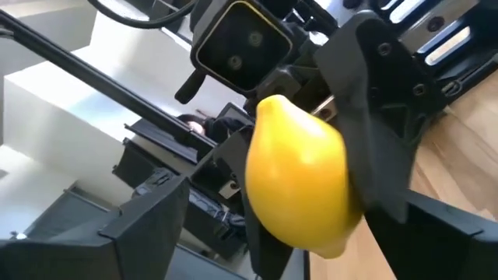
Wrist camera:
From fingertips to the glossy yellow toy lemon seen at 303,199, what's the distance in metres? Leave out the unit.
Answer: 0.030
